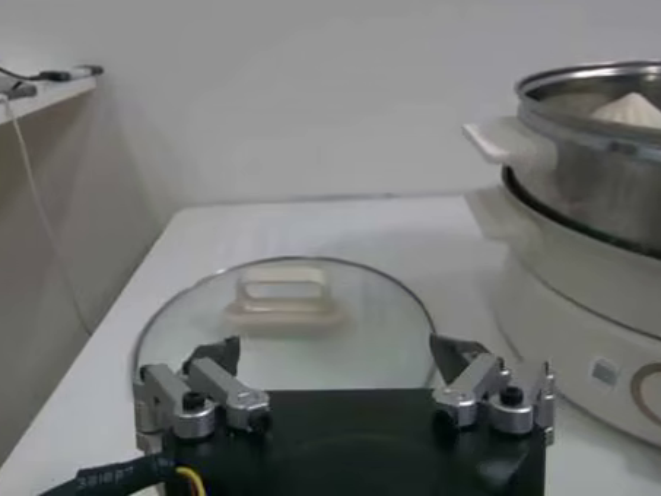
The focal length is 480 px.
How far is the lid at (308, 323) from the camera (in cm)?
48.0
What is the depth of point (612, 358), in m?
0.312
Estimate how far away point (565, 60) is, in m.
0.661
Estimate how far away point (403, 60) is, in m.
0.674
